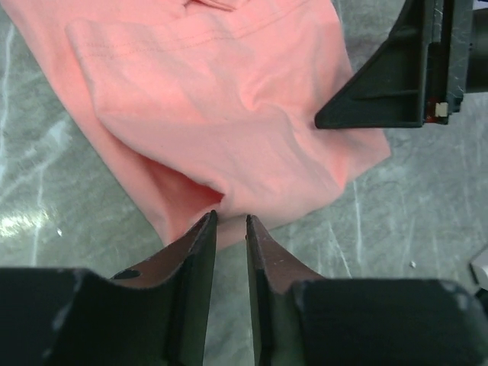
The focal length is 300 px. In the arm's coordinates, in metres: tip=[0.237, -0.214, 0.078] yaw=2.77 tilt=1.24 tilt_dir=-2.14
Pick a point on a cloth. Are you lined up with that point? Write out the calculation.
Cloth: at (195, 98)
Spot straight below the gripper: (219, 224)
Error right in the image ≈ -0.009 m
Error up in the image ≈ 0.092 m
Image right, in the arm's axes = (cos(yaw), sin(yaw)) = (cos(2.77), sin(2.77)) = (-0.932, 0.363)
Image up, in the arm's axes = (-sin(yaw), cos(yaw)) = (-0.363, -0.932)
Move = error right × image right + error up × image up = -0.009 × (-0.932, 0.363) + 0.092 × (-0.363, -0.932) = (-0.025, -0.089) m
New position = tip + move = (0.237, -0.214) + (-0.025, -0.089) = (0.212, -0.303) m
Length of the move = √((-0.025)² + (-0.089)²) = 0.092 m
Lined up (within 0.02 m)? 0.092 ≥ 0.02, so no
